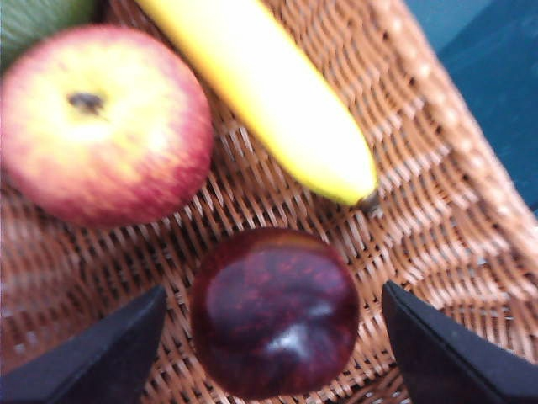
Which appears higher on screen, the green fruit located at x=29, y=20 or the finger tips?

In the frame, the green fruit located at x=29, y=20 appears higher than the finger tips.

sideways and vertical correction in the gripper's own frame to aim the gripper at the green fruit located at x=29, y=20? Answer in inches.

You'd move 3.5 in left and 3.3 in up.

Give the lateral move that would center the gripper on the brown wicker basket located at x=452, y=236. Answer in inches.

From here, 2.7 in right.

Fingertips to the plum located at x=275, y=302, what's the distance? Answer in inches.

That's about 0.2 in.

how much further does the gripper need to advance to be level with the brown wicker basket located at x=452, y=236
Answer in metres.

Around 0.033 m to go.

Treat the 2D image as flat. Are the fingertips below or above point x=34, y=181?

In the 2D image, the fingertips are below point x=34, y=181.

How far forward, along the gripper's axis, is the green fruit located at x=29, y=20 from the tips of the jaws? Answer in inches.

1.8 in along the approach axis.

